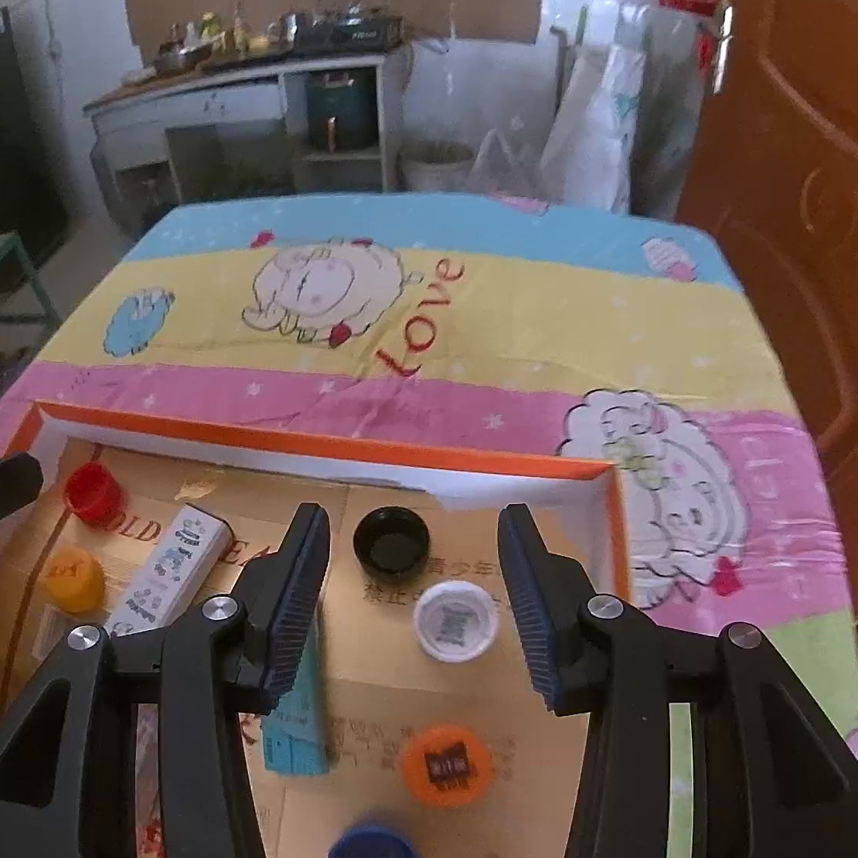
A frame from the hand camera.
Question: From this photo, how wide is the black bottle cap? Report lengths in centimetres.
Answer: 3.0 centimeters

